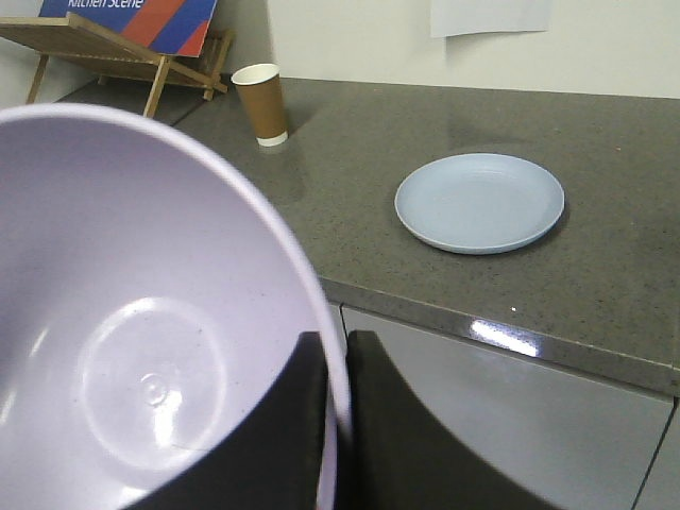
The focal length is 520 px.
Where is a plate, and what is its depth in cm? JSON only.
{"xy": [475, 204], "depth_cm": 76.5}
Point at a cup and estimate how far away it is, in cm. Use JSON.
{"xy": [258, 84], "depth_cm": 93.4}
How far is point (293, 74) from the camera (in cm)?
129.1
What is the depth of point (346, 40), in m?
1.166
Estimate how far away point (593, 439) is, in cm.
65.6
